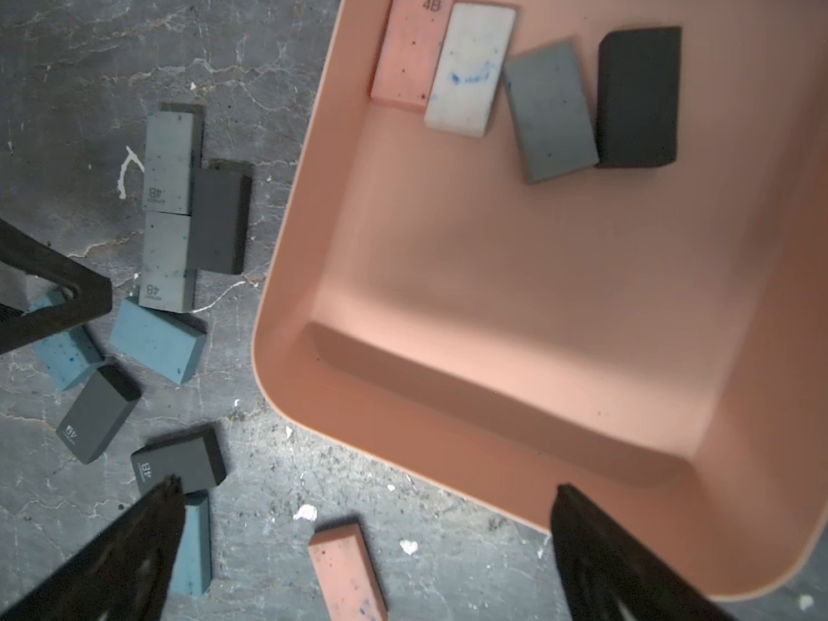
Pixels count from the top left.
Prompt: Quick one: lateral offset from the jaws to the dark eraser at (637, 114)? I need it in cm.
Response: right by 9.7 centimetres

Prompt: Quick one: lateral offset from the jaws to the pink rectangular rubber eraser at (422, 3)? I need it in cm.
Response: right by 1.9 centimetres

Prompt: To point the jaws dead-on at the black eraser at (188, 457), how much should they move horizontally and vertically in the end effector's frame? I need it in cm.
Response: left by 9.2 centimetres, down by 6.6 centimetres

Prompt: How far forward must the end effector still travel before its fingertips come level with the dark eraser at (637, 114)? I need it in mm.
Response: approx. 89 millimetres

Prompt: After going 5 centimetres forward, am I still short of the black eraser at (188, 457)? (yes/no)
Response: yes

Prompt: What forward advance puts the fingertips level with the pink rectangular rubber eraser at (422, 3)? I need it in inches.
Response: approx. 4.8 inches

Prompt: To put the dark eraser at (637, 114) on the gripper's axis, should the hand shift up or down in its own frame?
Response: up

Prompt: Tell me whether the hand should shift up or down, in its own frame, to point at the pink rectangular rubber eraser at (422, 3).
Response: up

